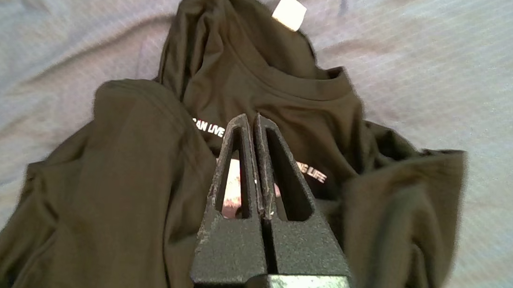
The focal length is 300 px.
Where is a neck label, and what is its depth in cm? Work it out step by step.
Pixel: (289, 10)
Endpoints: (278, 3), (302, 20)
Apparent size = √((302 - 278)² + (20 - 3)²) = 29 px
Real size ≈ 2.9 cm
Depth = focal length · real size / apparent size = 300 · 2.9 / 29 = 30.0 cm
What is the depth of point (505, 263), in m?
0.282
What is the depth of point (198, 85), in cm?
27.2
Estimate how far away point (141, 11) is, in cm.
29.3
